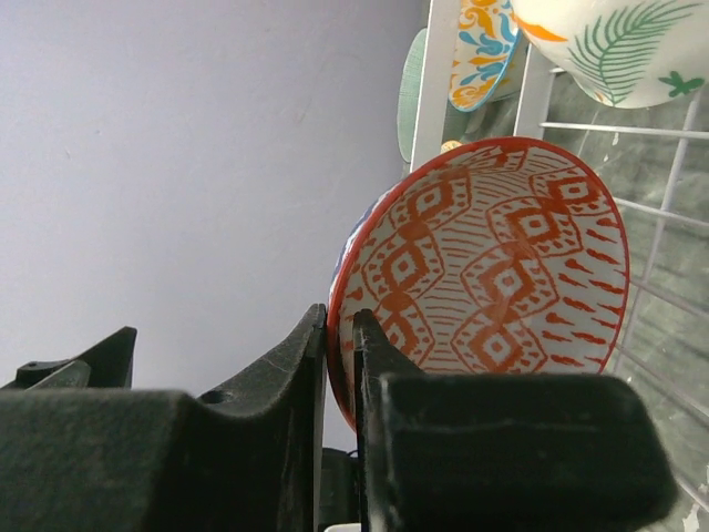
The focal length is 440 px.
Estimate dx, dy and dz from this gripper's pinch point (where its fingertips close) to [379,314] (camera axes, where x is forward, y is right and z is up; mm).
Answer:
(11, 9, -2)

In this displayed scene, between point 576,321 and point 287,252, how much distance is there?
528 mm

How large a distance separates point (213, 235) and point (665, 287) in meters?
0.570

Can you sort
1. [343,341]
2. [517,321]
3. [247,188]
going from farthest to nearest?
[247,188], [517,321], [343,341]

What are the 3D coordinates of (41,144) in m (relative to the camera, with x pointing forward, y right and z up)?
(0.561, -0.419, 0.154)

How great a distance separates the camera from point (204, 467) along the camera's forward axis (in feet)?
0.116

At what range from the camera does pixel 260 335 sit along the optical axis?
2.302 ft

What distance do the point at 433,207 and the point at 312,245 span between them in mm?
518

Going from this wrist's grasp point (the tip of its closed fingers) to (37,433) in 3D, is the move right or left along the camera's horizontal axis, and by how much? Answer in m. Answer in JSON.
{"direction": "left", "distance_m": 0.021}

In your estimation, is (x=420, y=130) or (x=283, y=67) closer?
(x=420, y=130)

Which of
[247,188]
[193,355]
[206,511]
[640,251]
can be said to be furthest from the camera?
[193,355]

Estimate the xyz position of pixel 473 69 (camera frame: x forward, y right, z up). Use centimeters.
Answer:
(31.7, 8.1, 14.2)

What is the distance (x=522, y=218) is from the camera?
0.168 metres

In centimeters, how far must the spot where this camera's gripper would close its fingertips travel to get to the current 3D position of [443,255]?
4.4

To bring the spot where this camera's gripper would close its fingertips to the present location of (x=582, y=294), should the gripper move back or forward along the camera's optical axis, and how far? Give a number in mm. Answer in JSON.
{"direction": "forward", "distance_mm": 26}

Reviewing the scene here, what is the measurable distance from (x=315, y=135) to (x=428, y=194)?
495 mm

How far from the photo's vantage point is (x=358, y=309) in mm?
152

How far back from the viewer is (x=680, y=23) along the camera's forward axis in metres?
0.120

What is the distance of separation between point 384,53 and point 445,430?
639 millimetres

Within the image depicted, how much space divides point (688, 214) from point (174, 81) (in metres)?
0.583

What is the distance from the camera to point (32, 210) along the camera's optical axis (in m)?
0.584

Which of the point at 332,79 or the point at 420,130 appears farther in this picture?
the point at 332,79

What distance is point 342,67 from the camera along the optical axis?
593 mm

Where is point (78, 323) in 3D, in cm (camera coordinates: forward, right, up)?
(64.5, -42.6, -9.0)

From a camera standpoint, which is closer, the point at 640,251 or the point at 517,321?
the point at 517,321

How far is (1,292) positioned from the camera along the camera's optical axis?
0.611 metres

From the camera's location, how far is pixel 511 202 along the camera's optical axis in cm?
16.3
